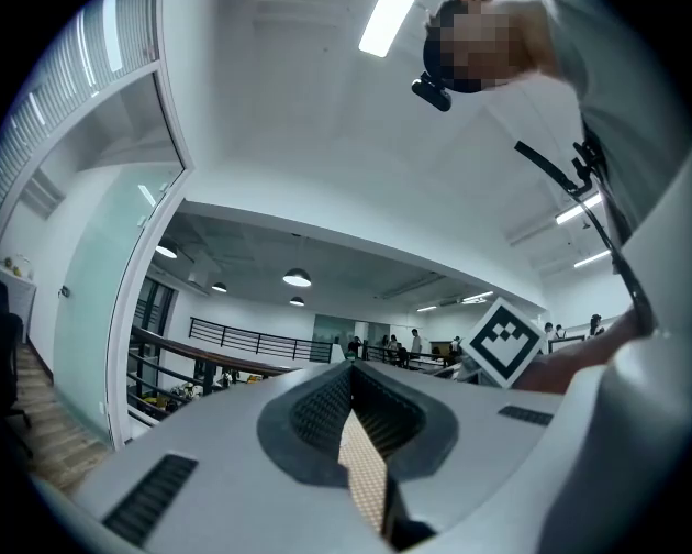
the spot at pixel [304, 189]-to-spot at pixel [224, 338] depth gap (m):
3.99
Euclidean distance the spot at pixel [242, 299] to the spot at pixel [224, 338] (m):
1.72
the spot at pixel [223, 189] z-depth (m):
1.26
